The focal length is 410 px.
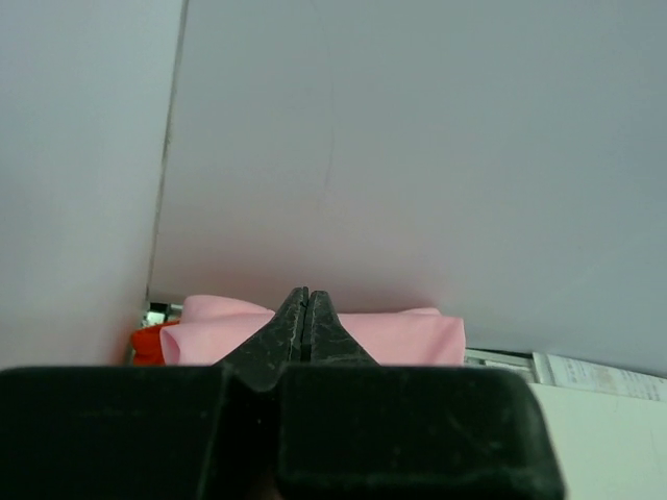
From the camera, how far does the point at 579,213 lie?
0.305m

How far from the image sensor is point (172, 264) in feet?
1.059

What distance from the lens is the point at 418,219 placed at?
0.300 metres

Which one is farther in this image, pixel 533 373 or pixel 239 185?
pixel 533 373

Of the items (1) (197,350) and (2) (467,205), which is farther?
(2) (467,205)

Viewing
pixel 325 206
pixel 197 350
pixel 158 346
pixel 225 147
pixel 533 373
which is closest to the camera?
pixel 225 147

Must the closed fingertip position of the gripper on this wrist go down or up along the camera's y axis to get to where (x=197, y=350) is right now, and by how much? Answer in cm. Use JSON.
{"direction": "down", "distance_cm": 4.5}

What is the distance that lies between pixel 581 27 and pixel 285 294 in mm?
277

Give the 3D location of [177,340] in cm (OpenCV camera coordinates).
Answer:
(-9.3, 5.4, 25.8)

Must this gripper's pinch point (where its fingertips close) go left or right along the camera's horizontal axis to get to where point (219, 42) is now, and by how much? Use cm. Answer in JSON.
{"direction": "left", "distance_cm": 4.5}

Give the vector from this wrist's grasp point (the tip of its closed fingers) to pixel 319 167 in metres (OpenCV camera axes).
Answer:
(0.001, -0.071, 0.106)

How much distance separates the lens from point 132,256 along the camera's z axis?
0.832 ft

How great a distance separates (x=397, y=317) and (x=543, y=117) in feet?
0.624

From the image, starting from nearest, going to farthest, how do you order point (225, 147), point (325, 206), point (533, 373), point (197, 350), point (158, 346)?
point (225, 147), point (197, 350), point (325, 206), point (158, 346), point (533, 373)

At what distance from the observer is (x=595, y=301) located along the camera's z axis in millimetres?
418

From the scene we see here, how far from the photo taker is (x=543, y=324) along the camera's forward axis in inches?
17.86

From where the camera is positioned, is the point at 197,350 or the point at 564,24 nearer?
the point at 564,24

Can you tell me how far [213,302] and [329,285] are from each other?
10.5 centimetres

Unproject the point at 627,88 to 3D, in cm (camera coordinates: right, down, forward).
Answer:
(16.7, -9.2, 22.3)

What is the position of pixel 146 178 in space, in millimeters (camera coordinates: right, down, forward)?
(-97, -41, 221)

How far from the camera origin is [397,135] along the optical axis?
0.240 meters

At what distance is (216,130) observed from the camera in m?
0.229

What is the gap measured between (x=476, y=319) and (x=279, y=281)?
8.68 inches

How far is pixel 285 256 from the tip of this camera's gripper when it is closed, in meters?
0.179

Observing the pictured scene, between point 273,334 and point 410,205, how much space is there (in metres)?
0.209

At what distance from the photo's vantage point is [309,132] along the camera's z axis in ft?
0.770
